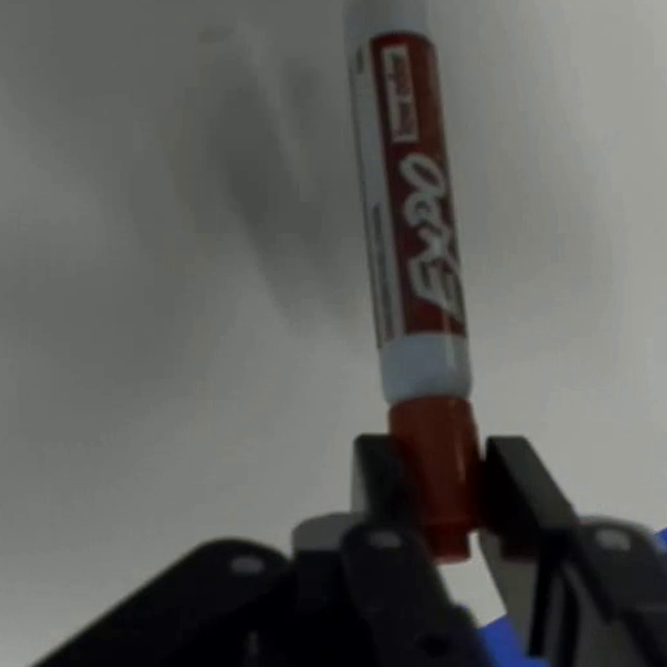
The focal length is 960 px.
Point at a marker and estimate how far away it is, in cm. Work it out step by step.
Pixel: (405, 196)
Opposite edges: (368, 267), (459, 258)
Size in pixels = sqrt((459 - 368)**2 + (267 - 258)**2) = 91 px
Physical size ~ 1.6 cm
Distance from the camera = focal length * physical size / size in pixels = 960 * 1.6 / 91 = 16.9 cm
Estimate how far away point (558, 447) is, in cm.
24.6
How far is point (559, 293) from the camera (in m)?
0.24
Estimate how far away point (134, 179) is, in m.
0.20
